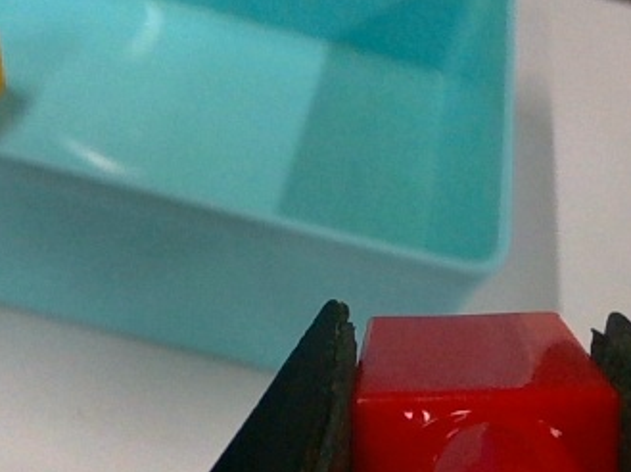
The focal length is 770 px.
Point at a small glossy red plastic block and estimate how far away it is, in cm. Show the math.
Position in the image: (486, 415)
Edge pixels: (353, 459), (616, 459)
Apparent size = 616 - 353 = 263 px
True size ≈ 2.8 cm
Distance = focal length · true size / apparent size = 770 · 2.8 / 263 = 8.2 cm
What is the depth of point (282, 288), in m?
0.253
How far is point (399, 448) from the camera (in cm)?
8.1
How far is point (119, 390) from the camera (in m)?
0.287
